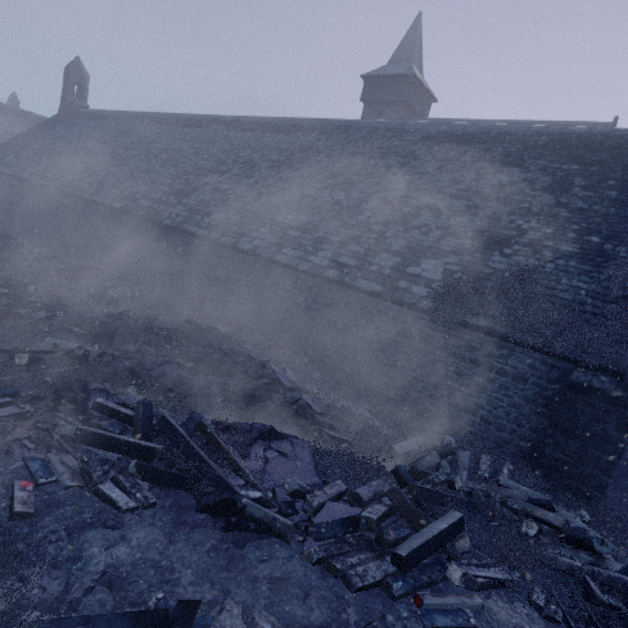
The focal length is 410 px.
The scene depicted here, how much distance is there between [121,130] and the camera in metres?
28.1

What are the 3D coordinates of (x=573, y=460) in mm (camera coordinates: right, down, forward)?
(5062, 2879, 8079)

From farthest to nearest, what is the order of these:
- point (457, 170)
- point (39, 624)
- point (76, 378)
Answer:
point (457, 170), point (76, 378), point (39, 624)

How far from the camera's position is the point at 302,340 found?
12.7 meters

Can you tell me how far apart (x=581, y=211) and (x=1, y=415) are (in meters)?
13.6

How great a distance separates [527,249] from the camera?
10636mm

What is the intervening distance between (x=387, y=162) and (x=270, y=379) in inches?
404

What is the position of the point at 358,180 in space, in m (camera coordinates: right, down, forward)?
(1.58, -4.78, 15.12)

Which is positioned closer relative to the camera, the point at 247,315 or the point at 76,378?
the point at 76,378

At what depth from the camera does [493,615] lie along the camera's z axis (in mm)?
4960

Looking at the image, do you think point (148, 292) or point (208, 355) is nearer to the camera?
point (208, 355)

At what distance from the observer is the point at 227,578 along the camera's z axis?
14.9 feet

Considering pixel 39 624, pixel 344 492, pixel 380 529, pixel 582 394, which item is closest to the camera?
pixel 39 624

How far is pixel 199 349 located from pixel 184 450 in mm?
3792

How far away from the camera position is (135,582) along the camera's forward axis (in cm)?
421

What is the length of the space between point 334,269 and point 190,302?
627cm

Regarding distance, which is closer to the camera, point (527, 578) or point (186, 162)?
point (527, 578)

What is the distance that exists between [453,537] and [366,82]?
106 feet

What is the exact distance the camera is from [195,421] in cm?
678

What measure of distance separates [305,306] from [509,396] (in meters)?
6.10

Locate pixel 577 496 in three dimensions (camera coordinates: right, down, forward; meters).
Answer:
(5.17, 3.61, 8.10)

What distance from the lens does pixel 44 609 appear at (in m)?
3.71

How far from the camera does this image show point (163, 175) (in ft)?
67.4
